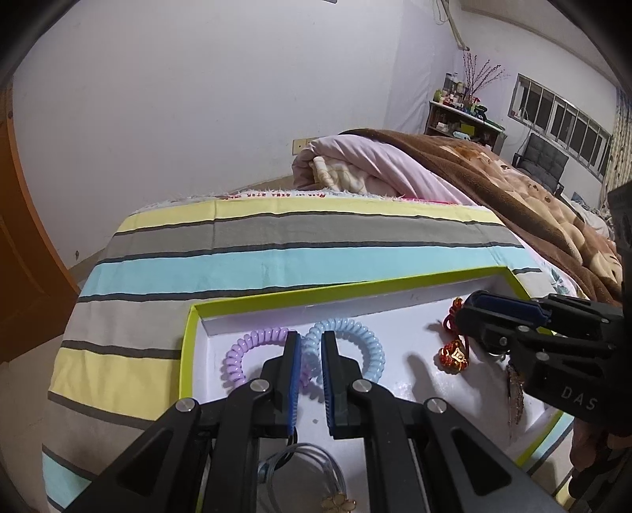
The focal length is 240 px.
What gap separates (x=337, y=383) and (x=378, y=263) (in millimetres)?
155

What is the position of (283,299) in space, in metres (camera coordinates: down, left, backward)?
(0.015, 0.019, -0.149)

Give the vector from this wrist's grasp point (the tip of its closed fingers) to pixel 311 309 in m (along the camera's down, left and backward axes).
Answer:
(-0.012, 0.001, -0.028)

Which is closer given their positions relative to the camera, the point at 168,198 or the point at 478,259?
the point at 478,259

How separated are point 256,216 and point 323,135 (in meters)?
1.274

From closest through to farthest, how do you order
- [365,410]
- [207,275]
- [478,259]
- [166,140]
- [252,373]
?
[365,410] < [252,373] < [207,275] < [478,259] < [166,140]

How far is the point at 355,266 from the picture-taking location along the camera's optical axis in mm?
215

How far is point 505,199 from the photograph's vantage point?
1.532 ft

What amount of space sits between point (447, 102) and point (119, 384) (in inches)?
105.03

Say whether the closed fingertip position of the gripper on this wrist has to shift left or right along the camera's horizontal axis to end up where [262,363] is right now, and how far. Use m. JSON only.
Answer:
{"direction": "left", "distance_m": 0.032}

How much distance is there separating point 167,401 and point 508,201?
75.3 centimetres

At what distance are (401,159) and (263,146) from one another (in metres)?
0.858

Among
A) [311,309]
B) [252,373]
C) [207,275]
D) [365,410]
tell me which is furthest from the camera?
[207,275]

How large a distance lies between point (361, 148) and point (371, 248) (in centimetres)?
38.0

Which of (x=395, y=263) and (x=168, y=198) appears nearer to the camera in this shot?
(x=395, y=263)

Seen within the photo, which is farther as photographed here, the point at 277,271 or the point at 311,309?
the point at 277,271

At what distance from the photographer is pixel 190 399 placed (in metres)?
0.067

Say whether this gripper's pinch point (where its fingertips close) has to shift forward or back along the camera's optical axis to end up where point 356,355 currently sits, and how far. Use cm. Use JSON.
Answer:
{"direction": "forward", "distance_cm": 2.3}

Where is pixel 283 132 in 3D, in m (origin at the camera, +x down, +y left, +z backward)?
(-0.745, 0.153, -1.097)

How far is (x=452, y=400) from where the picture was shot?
0.130m

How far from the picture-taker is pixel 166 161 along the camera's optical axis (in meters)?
0.813

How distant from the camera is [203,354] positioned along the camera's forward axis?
0.443 feet

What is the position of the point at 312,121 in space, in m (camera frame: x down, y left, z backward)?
(-0.853, 0.006, -1.150)

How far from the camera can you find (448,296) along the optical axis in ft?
0.622

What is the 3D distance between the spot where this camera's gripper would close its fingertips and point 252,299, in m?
0.043

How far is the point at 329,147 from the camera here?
529mm

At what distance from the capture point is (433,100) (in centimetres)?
163.7
